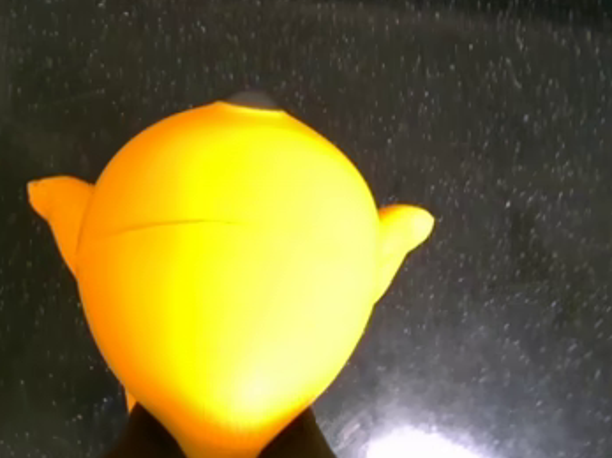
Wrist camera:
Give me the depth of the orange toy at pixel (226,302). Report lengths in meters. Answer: 0.069 meters.
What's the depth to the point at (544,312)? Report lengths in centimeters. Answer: 22.6 centimeters.
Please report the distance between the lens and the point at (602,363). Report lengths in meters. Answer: 0.227 meters.
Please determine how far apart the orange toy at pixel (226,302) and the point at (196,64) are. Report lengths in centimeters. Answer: 16.5 centimeters.
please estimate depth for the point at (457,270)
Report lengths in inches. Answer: 8.7 inches.
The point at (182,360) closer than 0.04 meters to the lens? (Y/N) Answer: N.
